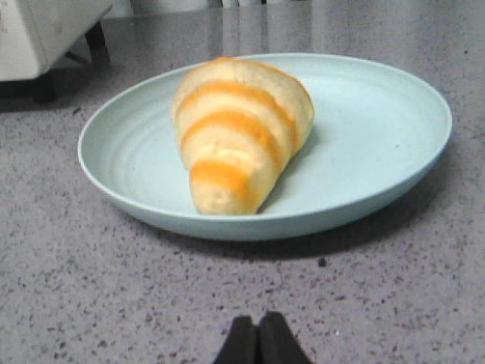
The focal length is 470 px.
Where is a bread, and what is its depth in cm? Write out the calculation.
Pixel: (243, 115)
Endpoints: (175, 136), (308, 136)
Apparent span = 308 − 175 = 133 px
True span ≈ 7.3 cm
Distance from the camera = focal length × true span ÷ apparent span = 470 × 7.3 ÷ 133 = 25.8 cm
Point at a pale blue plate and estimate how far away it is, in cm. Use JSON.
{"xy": [382, 127], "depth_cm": 28.9}
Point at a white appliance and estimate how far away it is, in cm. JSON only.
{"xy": [3, 39], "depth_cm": 33.0}
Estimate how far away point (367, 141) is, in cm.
28.0
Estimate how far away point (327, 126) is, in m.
0.30
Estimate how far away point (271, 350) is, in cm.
9.4
